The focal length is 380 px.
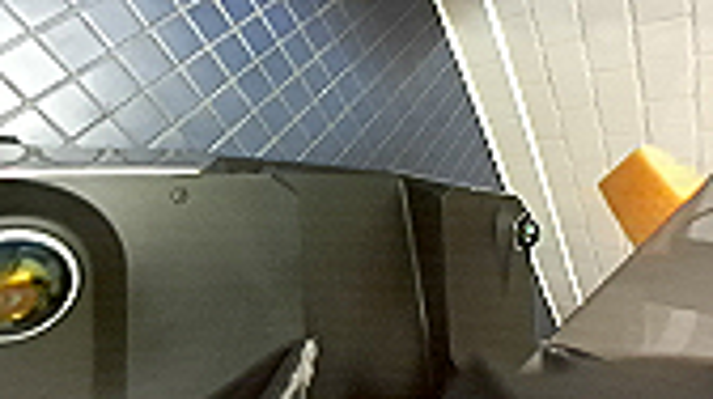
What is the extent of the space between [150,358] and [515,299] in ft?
1.516

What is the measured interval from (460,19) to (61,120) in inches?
28.51

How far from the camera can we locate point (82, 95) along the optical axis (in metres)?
0.418

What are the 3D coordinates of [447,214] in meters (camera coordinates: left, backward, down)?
(-0.107, -0.423, 0.005)

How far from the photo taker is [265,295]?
271mm

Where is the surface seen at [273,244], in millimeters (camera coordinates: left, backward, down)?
(57, -280, 25)

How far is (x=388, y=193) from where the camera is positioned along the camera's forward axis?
1.412 ft

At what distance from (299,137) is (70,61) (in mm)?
289

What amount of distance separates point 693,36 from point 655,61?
58 mm

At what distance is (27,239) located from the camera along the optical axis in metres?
0.172

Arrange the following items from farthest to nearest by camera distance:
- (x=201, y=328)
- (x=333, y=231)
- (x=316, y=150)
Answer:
(x=316, y=150) → (x=333, y=231) → (x=201, y=328)

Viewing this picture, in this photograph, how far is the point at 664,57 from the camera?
25.33 inches

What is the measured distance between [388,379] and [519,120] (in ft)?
2.288

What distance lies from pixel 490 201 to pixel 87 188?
16.69 inches

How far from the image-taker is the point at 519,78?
0.802 metres

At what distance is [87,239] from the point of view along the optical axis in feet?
0.652

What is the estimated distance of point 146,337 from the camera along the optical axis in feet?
0.715

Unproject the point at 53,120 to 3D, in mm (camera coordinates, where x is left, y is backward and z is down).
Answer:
(316, -401, -95)

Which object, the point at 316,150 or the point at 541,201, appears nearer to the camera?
the point at 316,150

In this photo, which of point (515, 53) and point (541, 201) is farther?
point (541, 201)

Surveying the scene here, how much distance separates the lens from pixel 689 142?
27.67 inches

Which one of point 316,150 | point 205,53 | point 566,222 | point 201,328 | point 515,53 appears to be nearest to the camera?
point 201,328
